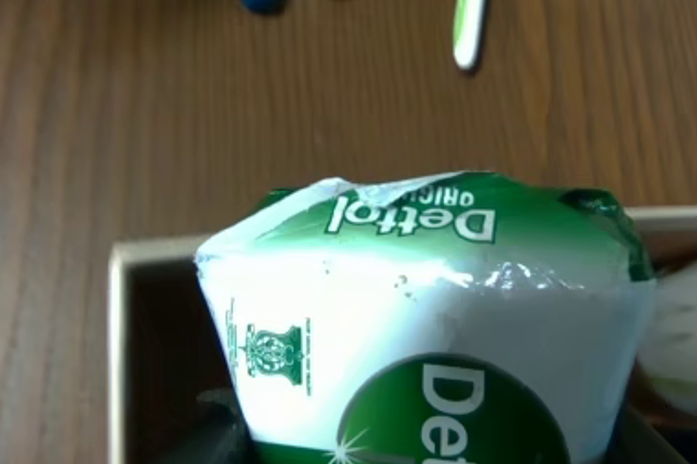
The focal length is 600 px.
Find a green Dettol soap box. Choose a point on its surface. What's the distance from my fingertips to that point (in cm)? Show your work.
Where the fingertips would meet: pixel (424, 425), depth ≈ 9.5 cm
Green Dettol soap box: pixel (428, 301), depth ≈ 6.5 cm
Forward = object depth − fingertip depth = 6.5 − 9.5 = -3.0 cm
Right of the fingertips ≈ 0.0 cm
Down from the fingertips ≈ -2.5 cm
Total distance = √(forward² + right² + down²) = √((-3.0)² + 0.0² + (-2.5)²) = 3.9 cm
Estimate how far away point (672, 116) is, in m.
0.257
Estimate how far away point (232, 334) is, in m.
0.072
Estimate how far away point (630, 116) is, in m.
0.249
